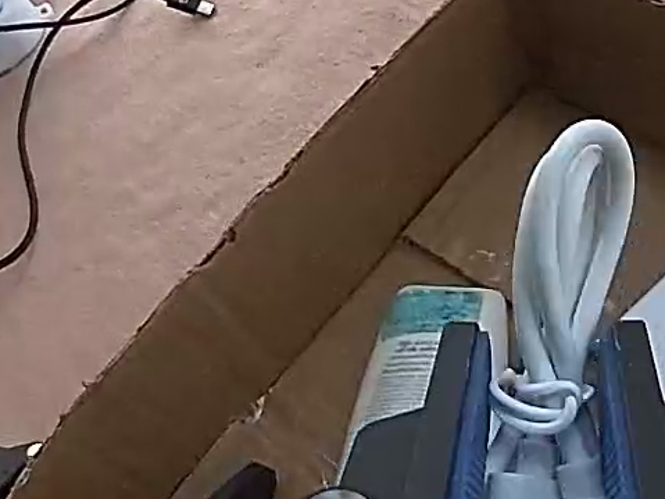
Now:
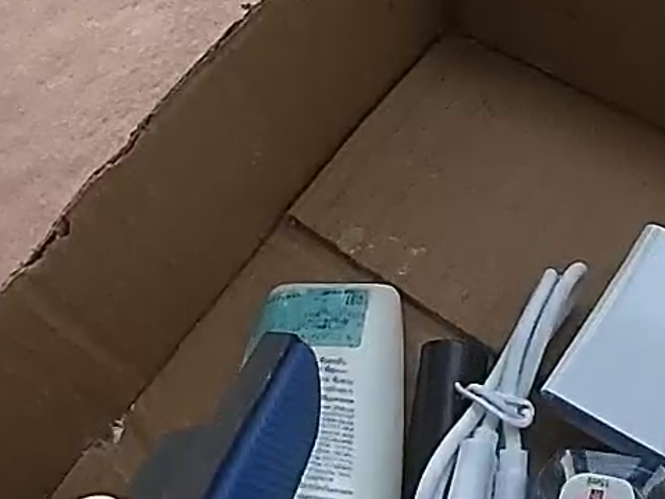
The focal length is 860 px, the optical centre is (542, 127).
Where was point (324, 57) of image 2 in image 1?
[433, 109]
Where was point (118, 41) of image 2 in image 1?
[247, 96]
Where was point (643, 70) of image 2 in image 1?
out of view
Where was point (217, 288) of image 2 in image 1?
[344, 294]
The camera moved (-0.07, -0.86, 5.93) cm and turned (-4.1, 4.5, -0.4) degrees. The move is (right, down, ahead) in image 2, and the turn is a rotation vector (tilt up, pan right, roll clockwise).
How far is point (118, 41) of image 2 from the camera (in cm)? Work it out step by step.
In image 1: (247, 96)
Lens distortion: too large to triangulate
Depth by eye ≈ 29.0 cm
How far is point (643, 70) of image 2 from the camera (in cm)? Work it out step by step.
In image 1: out of view, so can't triangulate
Depth by eye ≈ 23.1 cm
